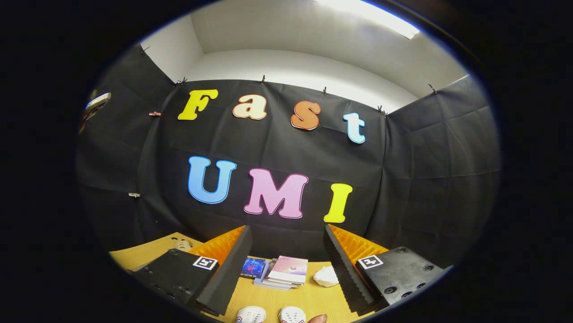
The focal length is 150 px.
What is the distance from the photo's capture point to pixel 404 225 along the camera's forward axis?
69.3 cm

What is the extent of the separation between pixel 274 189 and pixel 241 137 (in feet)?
1.411

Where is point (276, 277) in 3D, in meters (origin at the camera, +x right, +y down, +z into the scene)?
(-0.057, 0.522, 0.438)

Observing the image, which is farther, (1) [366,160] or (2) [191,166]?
(1) [366,160]

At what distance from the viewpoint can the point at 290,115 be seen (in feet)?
3.194

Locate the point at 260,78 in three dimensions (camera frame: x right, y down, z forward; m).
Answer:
(-0.302, -1.021, 1.206)

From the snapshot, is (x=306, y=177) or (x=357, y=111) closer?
(x=306, y=177)

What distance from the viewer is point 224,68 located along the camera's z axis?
3.969 feet

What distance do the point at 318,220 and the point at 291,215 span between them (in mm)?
176

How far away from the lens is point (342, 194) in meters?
0.912

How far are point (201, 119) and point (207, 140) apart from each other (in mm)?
220

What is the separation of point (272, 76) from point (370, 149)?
1.242 m

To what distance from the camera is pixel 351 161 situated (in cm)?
96.7

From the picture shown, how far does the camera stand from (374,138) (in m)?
1.036

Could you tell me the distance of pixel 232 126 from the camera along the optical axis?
0.902m

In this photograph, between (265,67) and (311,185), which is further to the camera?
(265,67)

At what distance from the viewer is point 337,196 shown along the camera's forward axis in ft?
2.971

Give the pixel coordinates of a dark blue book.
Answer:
(254, 267)
